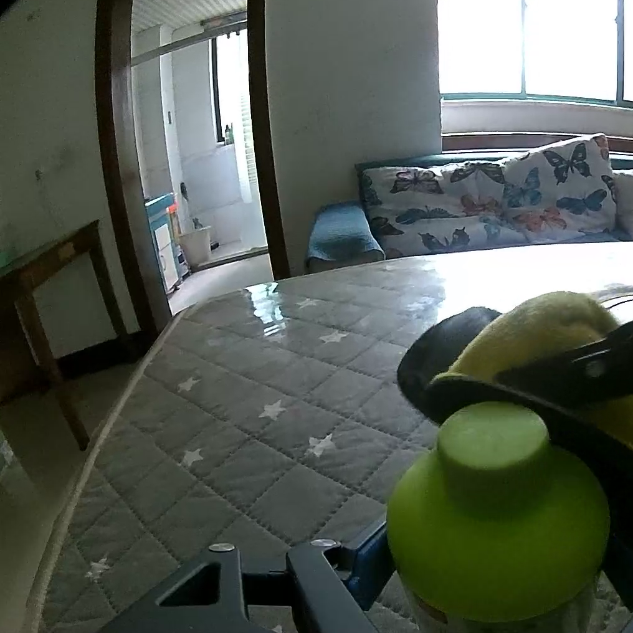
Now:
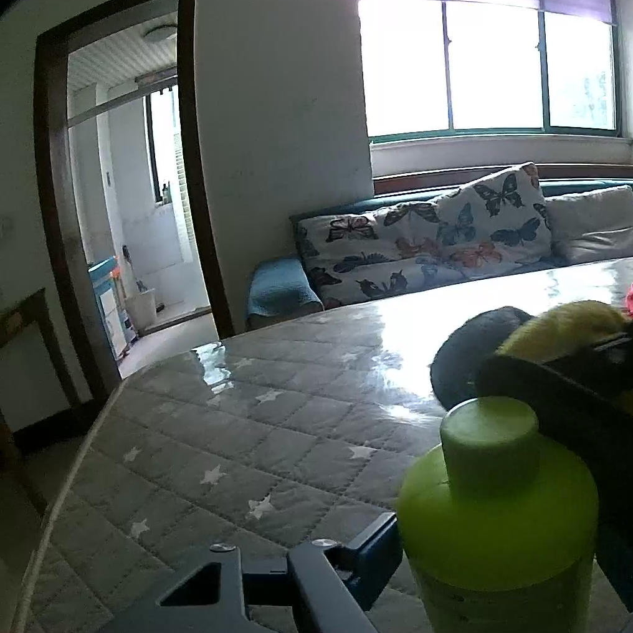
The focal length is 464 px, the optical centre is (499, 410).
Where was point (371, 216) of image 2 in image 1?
[437, 171]
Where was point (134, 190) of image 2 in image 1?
[195, 130]
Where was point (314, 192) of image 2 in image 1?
[382, 143]
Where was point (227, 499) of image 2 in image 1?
[286, 434]
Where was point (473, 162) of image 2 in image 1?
[544, 128]
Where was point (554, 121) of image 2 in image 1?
[627, 96]
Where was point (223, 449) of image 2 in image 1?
[284, 385]
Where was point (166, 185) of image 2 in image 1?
[229, 126]
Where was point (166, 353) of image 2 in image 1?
[220, 290]
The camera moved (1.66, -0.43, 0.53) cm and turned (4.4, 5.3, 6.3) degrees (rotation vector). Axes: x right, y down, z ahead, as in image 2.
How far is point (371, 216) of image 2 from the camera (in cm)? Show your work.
Match in image 1: (437, 171)
Lens distortion: too large to triangulate
Depth by eye ~ 166.0 cm
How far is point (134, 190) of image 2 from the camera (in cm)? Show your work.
Match in image 1: (195, 130)
Lens distortion: too large to triangulate
Depth by eye ~ 268.2 cm
